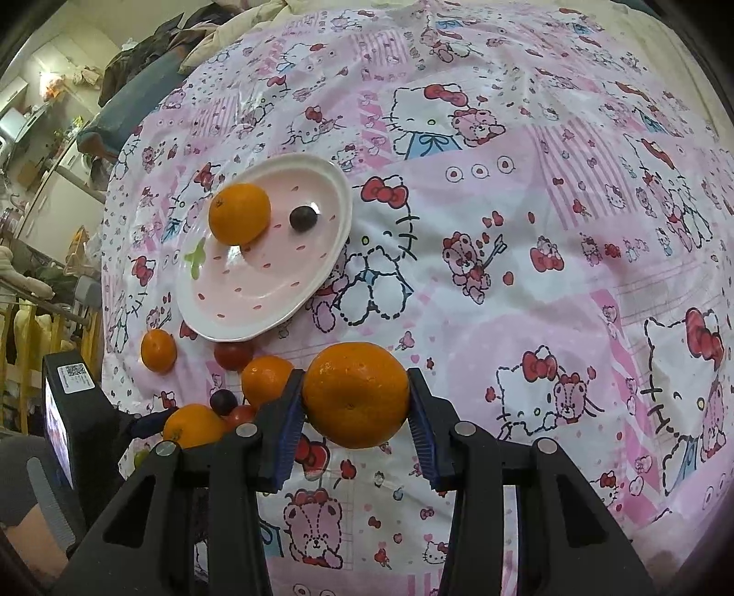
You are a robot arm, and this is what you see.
[request] To separate the mandarin at (x=355, y=392) from the smaller orange at (x=159, y=352) by inserting the gripper between them, on which side of the mandarin at (x=355, y=392) does it enter in the image, left or right?
[reply] left
[request] To find the smaller orange at (x=159, y=352) in a copy of this photo flipped top-to-bottom, should you look on the right or left?
[reply] left
[request] Moving straight at a fixed speed, which of the mandarin at (x=355, y=392) or the smaller orange at (x=159, y=352) would take the camera fewer seconds to touch?
[reply] the mandarin
